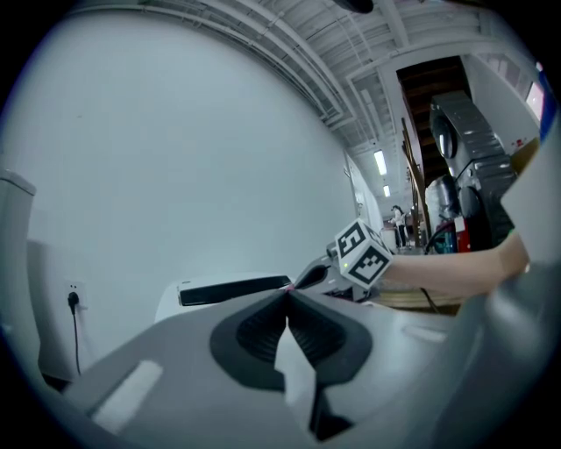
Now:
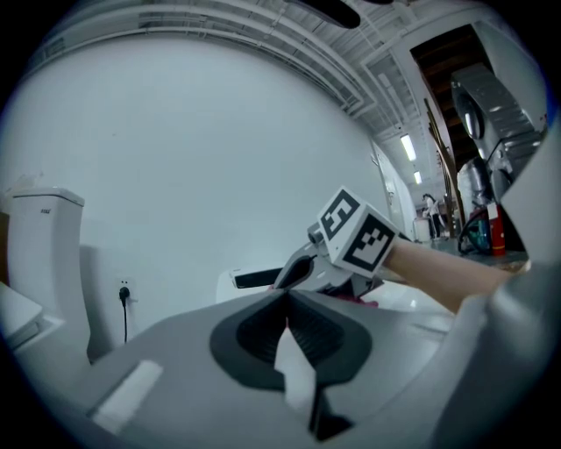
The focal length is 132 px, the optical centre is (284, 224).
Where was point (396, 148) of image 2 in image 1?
[369, 162]
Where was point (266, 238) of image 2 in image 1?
[226, 246]
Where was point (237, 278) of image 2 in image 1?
[184, 292]
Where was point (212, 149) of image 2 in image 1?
[177, 143]
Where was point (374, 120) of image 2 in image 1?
[351, 134]
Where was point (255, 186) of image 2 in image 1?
[219, 187]
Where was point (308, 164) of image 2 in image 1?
[280, 169]
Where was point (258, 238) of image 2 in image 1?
[217, 244]
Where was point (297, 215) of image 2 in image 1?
[263, 221]
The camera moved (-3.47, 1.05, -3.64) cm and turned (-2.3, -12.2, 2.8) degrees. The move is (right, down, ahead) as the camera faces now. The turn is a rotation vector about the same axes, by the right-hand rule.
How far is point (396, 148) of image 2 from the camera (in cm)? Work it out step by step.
In image 1: (369, 162)
Lens distortion: too large to triangulate
Depth by eye ~ 249.3 cm
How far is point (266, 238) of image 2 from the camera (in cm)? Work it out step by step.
In image 1: (226, 246)
Lens distortion: small
With the camera's turn undone = (226, 246) rotated by (2.3, 12.2, -2.8) degrees = (258, 241)
Parallax in x = 258 - 266 = -8 px, too small to triangulate
Depth by eye ~ 59.9 cm
